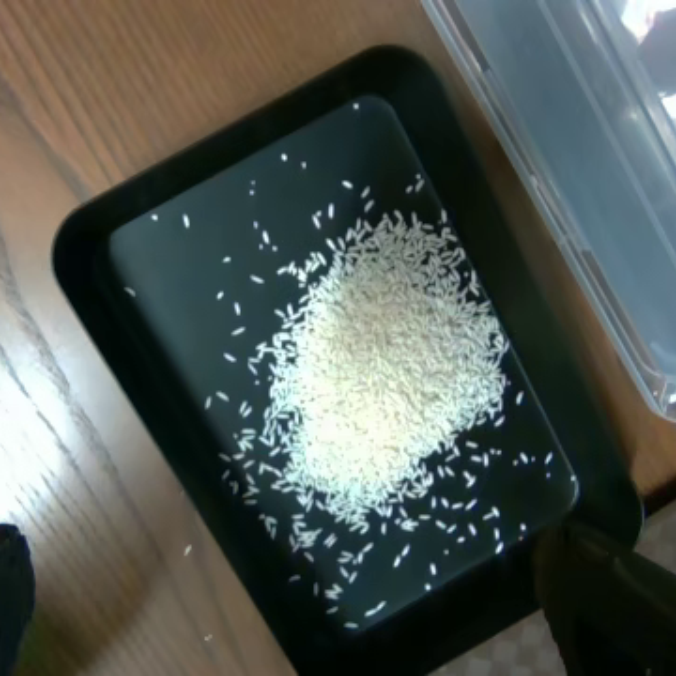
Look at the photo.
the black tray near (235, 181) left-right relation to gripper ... Left.
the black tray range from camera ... 30 centimetres.
